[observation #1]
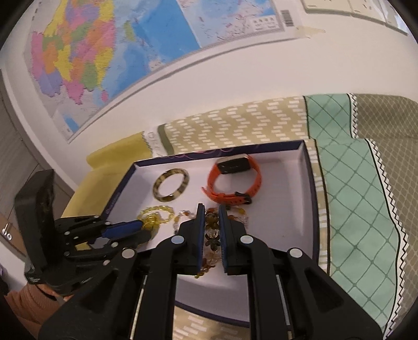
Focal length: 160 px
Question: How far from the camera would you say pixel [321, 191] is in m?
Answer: About 0.141 metres.

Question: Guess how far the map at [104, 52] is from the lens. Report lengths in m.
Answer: About 0.223 metres.

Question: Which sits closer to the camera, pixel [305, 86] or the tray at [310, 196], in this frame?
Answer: The tray at [310, 196].

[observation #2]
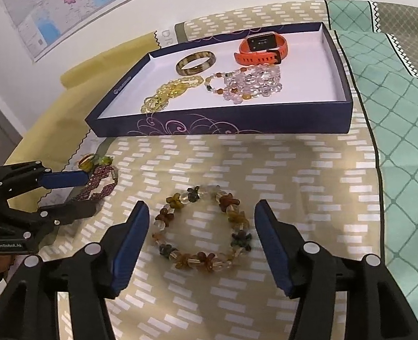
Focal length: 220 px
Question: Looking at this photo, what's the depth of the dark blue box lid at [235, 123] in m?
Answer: About 0.185 metres.

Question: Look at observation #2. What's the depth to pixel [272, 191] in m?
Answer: About 0.150 metres.

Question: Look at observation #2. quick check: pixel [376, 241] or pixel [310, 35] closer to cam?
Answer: Pixel [376, 241].

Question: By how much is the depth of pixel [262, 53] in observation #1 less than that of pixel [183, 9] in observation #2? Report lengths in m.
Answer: 0.171 metres.

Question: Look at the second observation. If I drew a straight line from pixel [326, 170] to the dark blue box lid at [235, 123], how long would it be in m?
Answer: About 0.084 metres.

